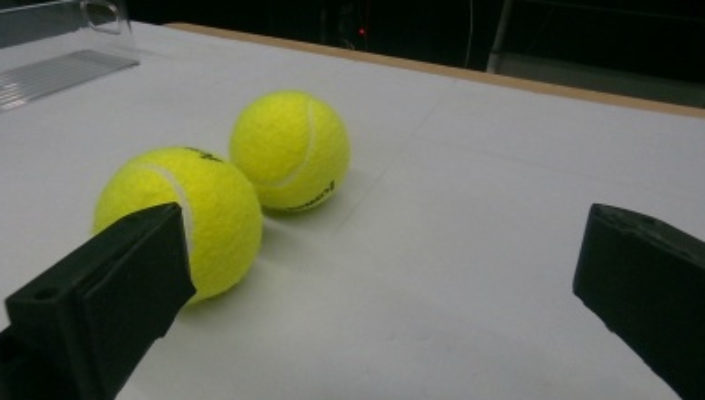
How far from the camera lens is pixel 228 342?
0.160 metres

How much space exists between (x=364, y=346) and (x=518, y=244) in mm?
108

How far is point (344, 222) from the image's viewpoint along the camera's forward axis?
0.738ft

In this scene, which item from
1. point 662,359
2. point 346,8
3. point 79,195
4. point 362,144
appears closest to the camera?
point 662,359

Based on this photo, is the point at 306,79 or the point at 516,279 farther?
the point at 306,79

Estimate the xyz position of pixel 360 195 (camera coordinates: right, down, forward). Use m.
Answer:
(0.005, -0.003, 0.247)

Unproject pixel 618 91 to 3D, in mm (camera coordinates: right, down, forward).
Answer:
(911, -370, 1358)

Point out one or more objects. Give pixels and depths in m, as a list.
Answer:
- tray (46, 42): 0.349 m

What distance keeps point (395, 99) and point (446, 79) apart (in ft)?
0.270

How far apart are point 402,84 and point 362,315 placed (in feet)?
0.940

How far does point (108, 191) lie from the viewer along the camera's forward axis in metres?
0.147

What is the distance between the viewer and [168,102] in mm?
350

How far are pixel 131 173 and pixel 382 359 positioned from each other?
12.1cm

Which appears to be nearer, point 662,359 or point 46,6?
point 662,359

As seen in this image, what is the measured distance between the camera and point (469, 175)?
270mm

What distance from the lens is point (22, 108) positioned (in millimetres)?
330

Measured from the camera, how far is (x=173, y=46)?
48.5 cm

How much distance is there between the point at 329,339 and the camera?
16.4 cm
